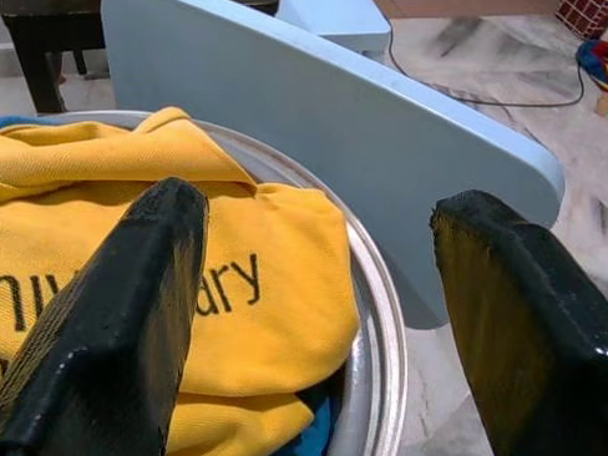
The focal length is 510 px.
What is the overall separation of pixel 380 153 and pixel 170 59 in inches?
7.17

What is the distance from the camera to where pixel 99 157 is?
232 mm

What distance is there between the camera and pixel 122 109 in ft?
1.452

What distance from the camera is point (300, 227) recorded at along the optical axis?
0.825 feet

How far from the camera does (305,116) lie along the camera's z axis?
354 mm

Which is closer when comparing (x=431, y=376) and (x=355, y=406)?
(x=355, y=406)

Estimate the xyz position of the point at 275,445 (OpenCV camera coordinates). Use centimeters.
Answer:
(-1.2, 8.9, 21.4)

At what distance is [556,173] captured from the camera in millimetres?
304

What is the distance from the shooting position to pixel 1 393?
61 mm

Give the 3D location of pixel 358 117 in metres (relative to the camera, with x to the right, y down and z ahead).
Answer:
(0.036, -0.073, 0.334)

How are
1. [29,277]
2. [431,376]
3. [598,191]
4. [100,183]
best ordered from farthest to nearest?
[598,191] → [431,376] → [100,183] → [29,277]

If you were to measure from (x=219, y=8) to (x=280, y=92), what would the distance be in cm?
7.5

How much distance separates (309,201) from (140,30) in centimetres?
22.7

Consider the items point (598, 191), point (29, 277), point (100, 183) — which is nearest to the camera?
point (29, 277)

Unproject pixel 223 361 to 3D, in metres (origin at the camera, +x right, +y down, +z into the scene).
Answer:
(-0.033, 0.054, 0.207)

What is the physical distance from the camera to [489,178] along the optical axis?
314mm

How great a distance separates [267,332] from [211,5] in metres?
0.246

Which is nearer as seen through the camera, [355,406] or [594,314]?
[594,314]

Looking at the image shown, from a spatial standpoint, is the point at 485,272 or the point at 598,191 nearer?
the point at 485,272

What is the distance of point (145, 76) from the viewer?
0.409m

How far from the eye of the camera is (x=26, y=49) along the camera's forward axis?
0.699m

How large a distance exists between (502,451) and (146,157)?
20.4 cm

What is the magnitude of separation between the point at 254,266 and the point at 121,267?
0.168 m
